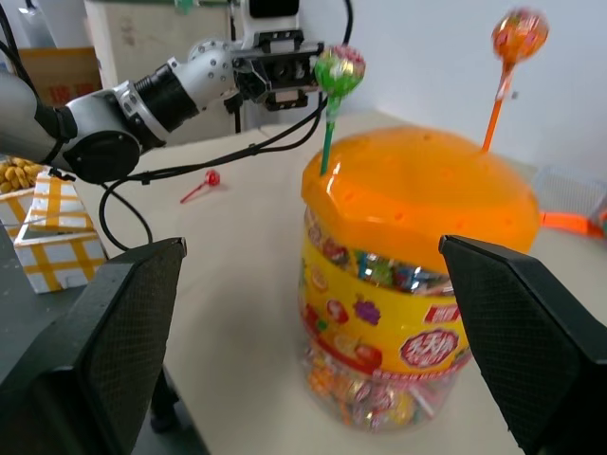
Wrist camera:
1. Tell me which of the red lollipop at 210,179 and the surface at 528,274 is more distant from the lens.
the red lollipop at 210,179
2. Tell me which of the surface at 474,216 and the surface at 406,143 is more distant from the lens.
the surface at 406,143
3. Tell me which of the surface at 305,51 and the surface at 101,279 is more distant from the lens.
the surface at 305,51
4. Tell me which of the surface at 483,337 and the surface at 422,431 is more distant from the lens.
the surface at 422,431
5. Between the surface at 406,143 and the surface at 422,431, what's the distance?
22.8 centimeters
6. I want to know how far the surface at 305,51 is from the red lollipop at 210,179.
34.3 centimeters
